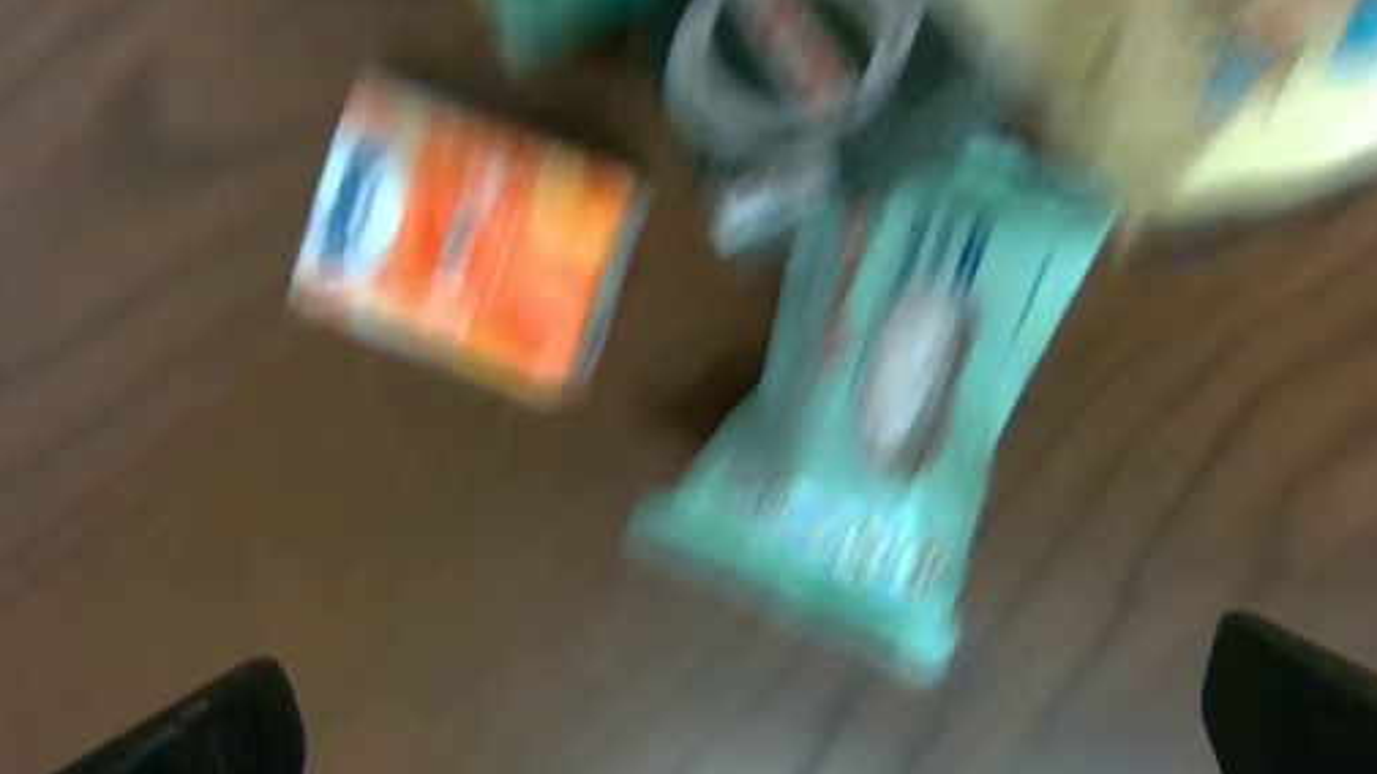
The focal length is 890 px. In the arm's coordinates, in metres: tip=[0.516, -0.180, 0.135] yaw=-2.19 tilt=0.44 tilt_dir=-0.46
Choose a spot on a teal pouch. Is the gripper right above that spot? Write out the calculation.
Teal pouch: at (819, 516)
Going straight down, the gripper lands at: (764, 551)
Offset right in the picture ≈ 0.011 m
Offset up in the picture ≈ 0.008 m
Picture right, in the arm's axes = (cos(yaw), sin(yaw)) = (cos(-2.19), sin(-2.19)) = (-0.580, -0.814)
Picture up, in the arm's axes = (-sin(yaw), cos(yaw)) = (0.814, -0.580)
Move = offset right × picture right + offset up × picture up = 0.011 × (-0.580, -0.814) + 0.008 × (0.814, -0.580) = (0.000, -0.014) m
Target = tip + move = (0.516, -0.180) + (0.000, -0.014) = (0.516, -0.194) m
Distance to move = √(0.000² + (-0.014)²) = 0.014 m
Lined up (within 0.02 m)? 0.014 < 0.02, so yes
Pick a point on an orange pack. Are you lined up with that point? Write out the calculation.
Orange pack: at (473, 227)
Going straight down, the gripper lands at: (764, 551)
Offset right in the picture ≈ -0.066 m
Offset up in the picture ≈ 0.072 m
Picture right, in the arm's axes = (cos(yaw), sin(yaw)) = (cos(-2.19), sin(-2.19)) = (-0.580, -0.814)
Picture up, in the arm's axes = (-sin(yaw), cos(yaw)) = (0.814, -0.580)
Move = offset right × picture right + offset up × picture up = -0.066 × (-0.580, -0.814) + 0.072 × (0.814, -0.580) = (0.097, 0.012) m
Target = tip + move = (0.516, -0.180) + (0.097, 0.012) = (0.613, -0.168) m
Distance to move = √(0.097² + 0.012²) = 0.098 m
Lined up (within 0.02 m)? 0.098 ≥ 0.02, so no
